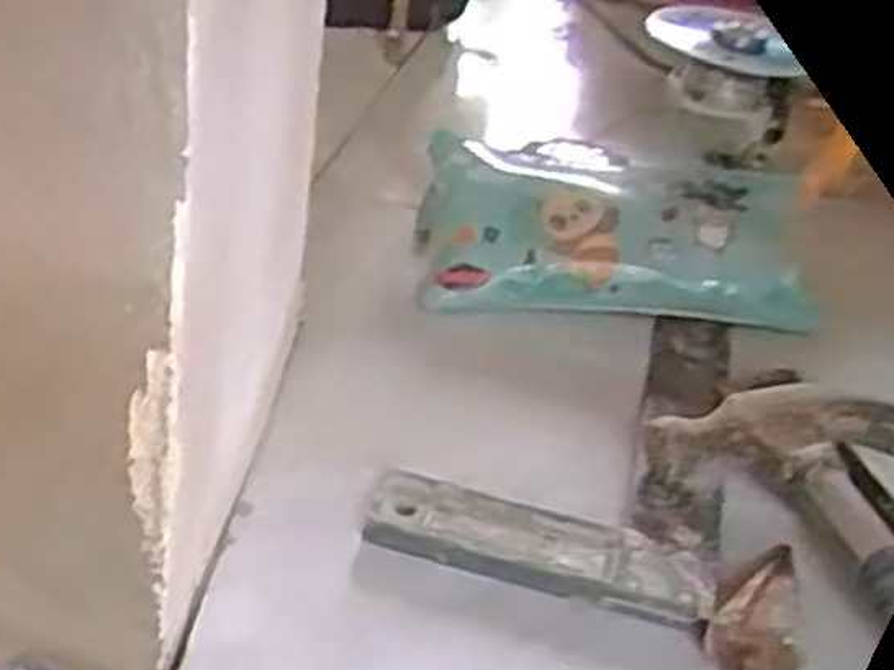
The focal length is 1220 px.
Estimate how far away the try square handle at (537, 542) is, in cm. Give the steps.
Endpoints: (367, 506), (714, 597)
Real size ≈ 13.3 cm
Apparent size = √((714 - 367)² + (597 - 506)²) = 359 px
Distance = focal length · real size / apparent size = 1220 · 13.3 / 359 = 45.2 cm
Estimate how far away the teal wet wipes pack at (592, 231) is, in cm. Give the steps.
Endpoints: (415, 218), (788, 241)
Real size ≈ 18.8 cm
Apparent size = √((788 - 415)² + (241 - 218)²) = 374 px
Distance = focal length · real size / apparent size = 1220 · 18.8 / 374 = 61.3 cm
